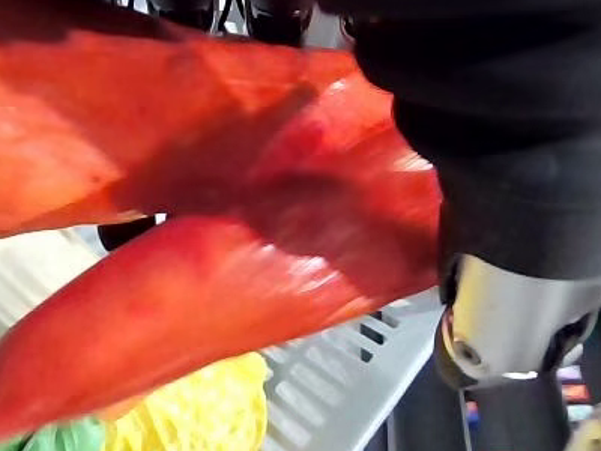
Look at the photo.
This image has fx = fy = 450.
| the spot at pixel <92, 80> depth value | 0.08 m. |
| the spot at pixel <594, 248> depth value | 0.07 m. |
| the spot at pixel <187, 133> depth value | 0.09 m. |
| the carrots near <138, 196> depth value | 0.09 m. |
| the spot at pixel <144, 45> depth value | 0.08 m. |
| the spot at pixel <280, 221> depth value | 0.09 m. |
